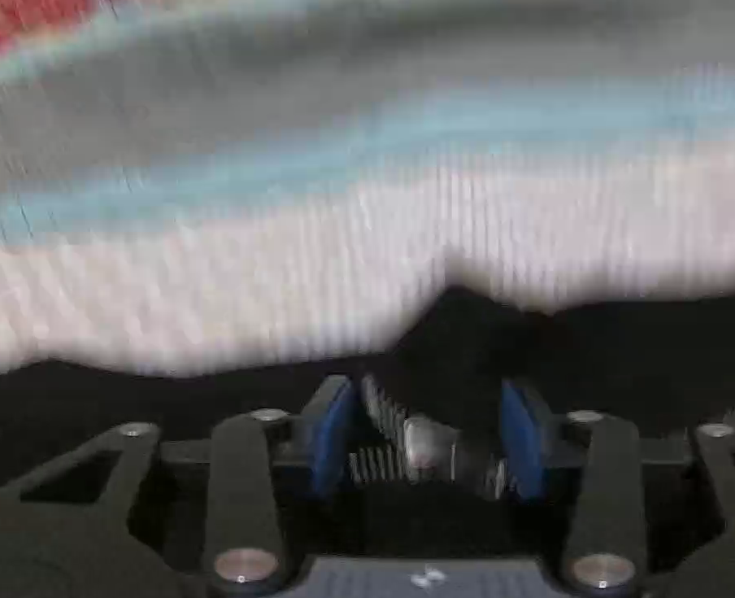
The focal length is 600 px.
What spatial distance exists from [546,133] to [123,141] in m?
0.403

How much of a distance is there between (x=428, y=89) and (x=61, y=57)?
0.491m

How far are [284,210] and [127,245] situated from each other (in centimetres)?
11.4

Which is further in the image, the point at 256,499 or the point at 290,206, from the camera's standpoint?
the point at 290,206

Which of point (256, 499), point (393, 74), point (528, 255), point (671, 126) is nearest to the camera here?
point (256, 499)

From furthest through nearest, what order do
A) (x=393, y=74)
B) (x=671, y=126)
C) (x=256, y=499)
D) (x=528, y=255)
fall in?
(x=393, y=74) > (x=671, y=126) > (x=528, y=255) > (x=256, y=499)

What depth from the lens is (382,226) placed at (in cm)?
31.5

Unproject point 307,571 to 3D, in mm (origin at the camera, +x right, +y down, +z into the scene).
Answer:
(-7, 29, 60)

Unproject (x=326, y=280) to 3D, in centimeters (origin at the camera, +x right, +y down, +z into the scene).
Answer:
(-2.0, -0.9, 29.5)

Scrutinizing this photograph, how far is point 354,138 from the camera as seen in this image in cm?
42.1

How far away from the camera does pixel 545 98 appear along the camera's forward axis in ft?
1.279

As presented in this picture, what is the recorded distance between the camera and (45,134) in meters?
0.596

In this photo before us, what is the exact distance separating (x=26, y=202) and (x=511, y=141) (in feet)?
1.403

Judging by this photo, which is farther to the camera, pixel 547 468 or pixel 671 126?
pixel 671 126

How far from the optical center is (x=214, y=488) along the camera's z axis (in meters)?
0.076

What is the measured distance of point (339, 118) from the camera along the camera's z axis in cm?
46.5

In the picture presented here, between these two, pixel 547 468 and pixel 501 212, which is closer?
pixel 547 468

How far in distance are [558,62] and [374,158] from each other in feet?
0.594

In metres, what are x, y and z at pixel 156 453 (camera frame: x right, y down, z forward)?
(-0.032, 0.024, 0.086)

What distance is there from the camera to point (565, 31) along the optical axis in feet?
1.572

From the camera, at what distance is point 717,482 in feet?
0.226

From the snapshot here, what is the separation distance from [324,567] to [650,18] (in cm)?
56.2

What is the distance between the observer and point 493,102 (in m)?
0.401
